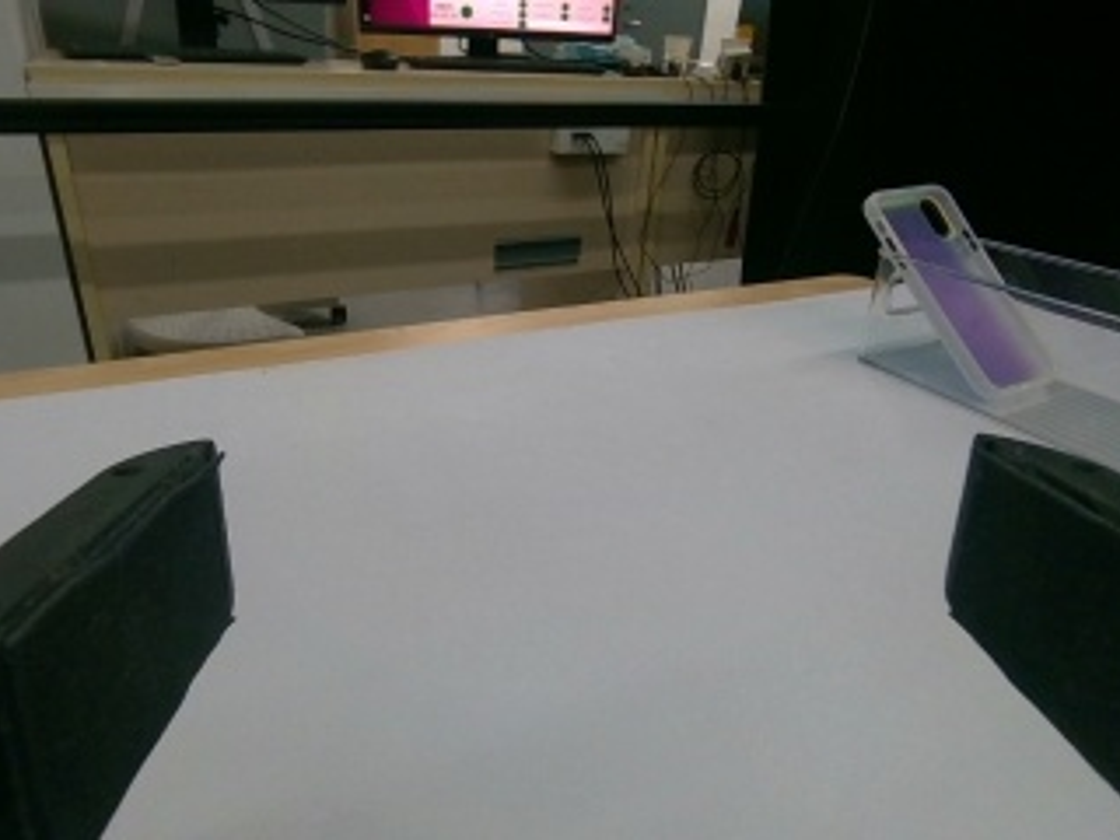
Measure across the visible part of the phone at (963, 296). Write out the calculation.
Actual span ~ 15.0 cm
Endpoints: (898, 191), (1023, 393)
Span in the image = sqrt((1023 - 898)**2 + (393 - 191)**2) = 238 px
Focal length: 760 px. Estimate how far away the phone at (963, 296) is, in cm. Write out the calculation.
Depth = focal length * actual span / span in the image = 760 * 15.0 / 238 = 47.9 cm
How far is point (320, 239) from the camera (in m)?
1.46
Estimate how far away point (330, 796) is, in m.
0.20
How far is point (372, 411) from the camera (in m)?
0.40
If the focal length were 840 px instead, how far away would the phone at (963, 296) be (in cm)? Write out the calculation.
Depth = focal length * actual span / span in the image = 840 * 15.0 / 238 = 52.9 cm
